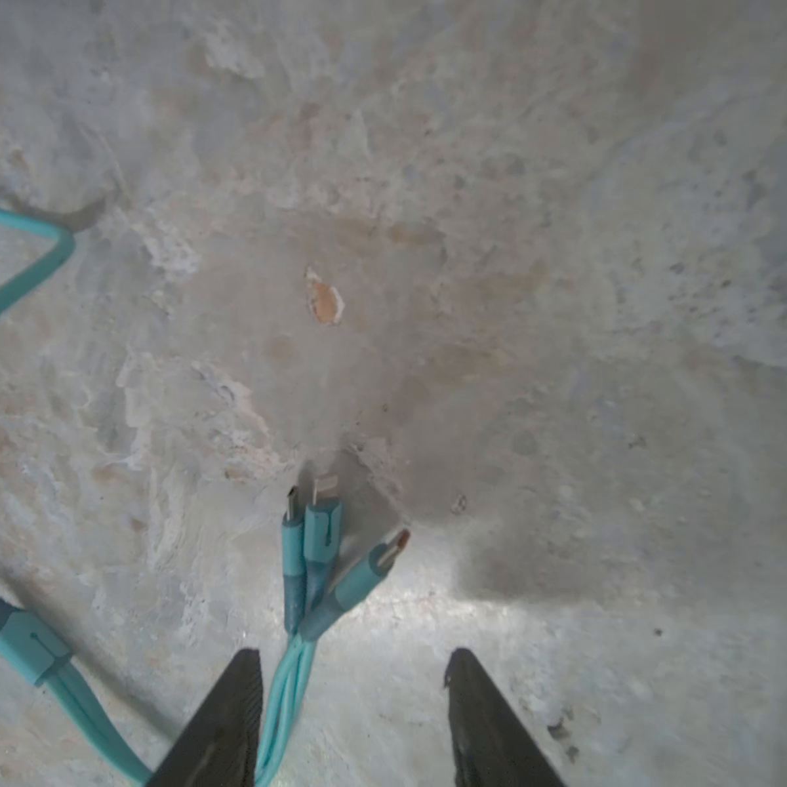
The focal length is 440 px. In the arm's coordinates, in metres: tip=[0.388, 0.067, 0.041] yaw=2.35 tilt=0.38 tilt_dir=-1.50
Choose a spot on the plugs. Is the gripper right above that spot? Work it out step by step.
Plugs: pixel (320, 538)
Where the gripper would land: (381, 601)
Offset right in the image ≈ -0.014 m
Offset up in the image ≈ 0.018 m
Image right, in the arm's axes = (cos(yaw), sin(yaw)) = (cos(2.35), sin(2.35)) = (-0.703, 0.711)
Image up, in the arm's axes = (-sin(yaw), cos(yaw)) = (-0.711, -0.703)
Move = offset right × image right + offset up × image up = -0.014 × (-0.703, 0.711) + 0.018 × (-0.711, -0.703) = (-0.003, -0.023) m
Goal = tip + move = (0.388, 0.067) + (-0.003, -0.023) = (0.385, 0.044) m
Length of the move = √((-0.003)² + (-0.023)²) = 0.023 m
Lined up (within 0.02 m)? 0.023 ≥ 0.02, so no
